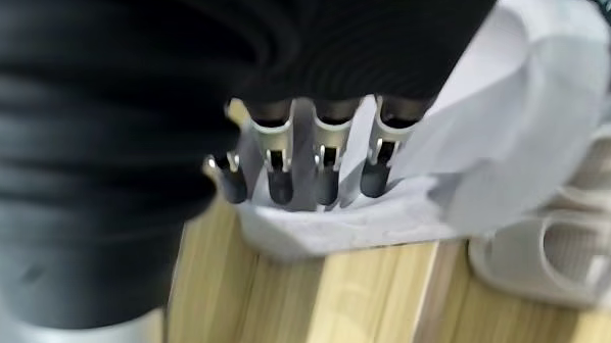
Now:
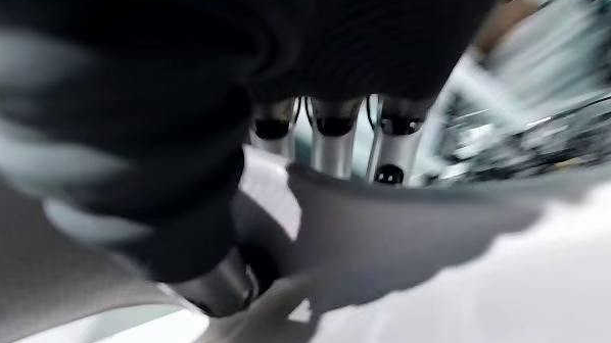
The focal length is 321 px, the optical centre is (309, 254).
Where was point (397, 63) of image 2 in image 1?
on the gripper
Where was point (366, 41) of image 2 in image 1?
on the gripper
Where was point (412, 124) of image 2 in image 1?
on the gripper
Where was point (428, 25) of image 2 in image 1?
on the gripper
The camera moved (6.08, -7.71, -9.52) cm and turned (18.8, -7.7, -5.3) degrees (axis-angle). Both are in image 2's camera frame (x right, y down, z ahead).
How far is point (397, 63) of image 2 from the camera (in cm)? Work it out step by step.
Match in image 1: it moves with the camera, so can't triangulate
Depth ≈ 7.0 cm
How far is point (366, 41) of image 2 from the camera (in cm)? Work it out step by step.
Match in image 1: it moves with the camera, so can't triangulate
Depth ≈ 6.3 cm
